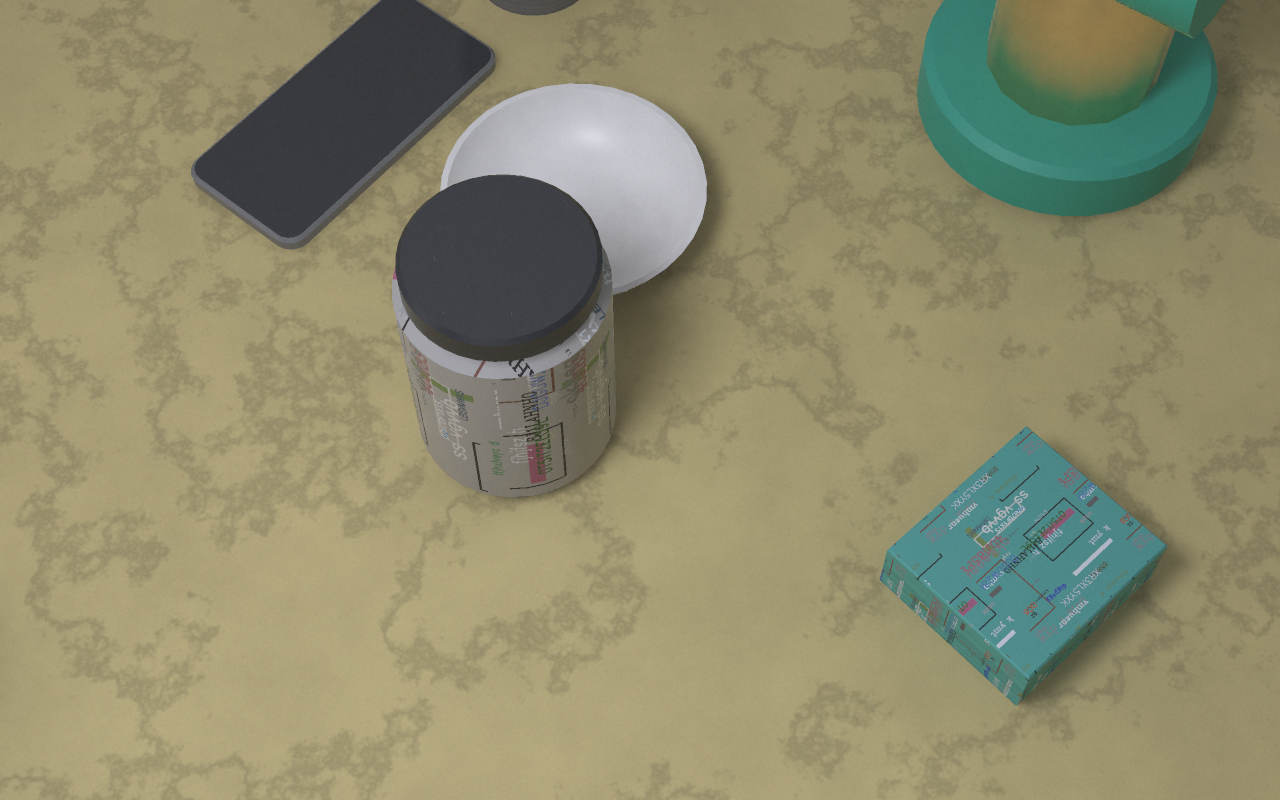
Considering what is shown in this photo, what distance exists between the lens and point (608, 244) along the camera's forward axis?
869mm

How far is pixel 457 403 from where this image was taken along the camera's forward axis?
2.429ft

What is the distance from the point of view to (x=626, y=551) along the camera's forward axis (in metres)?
0.796

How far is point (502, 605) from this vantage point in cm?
78.4

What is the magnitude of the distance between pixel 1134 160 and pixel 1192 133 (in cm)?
3.4

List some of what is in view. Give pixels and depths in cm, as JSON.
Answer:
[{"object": "phone", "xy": [342, 120], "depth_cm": 90.0}, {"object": "jar", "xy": [507, 334], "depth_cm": 70.3}]

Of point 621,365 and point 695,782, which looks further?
point 621,365

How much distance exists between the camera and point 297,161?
0.888m

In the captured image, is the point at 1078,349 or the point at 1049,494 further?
the point at 1078,349

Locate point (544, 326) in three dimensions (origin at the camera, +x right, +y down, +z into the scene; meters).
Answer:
(-0.036, -0.027, 0.704)

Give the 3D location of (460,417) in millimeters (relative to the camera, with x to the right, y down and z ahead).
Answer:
(-71, 7, 750)

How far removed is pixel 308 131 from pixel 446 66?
0.245 feet

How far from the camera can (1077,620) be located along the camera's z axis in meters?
0.746

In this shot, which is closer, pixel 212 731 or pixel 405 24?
pixel 212 731

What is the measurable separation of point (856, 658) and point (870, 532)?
0.189 ft

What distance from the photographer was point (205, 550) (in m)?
0.797

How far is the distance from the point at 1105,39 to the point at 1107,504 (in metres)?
0.201

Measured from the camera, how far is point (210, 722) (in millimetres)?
759
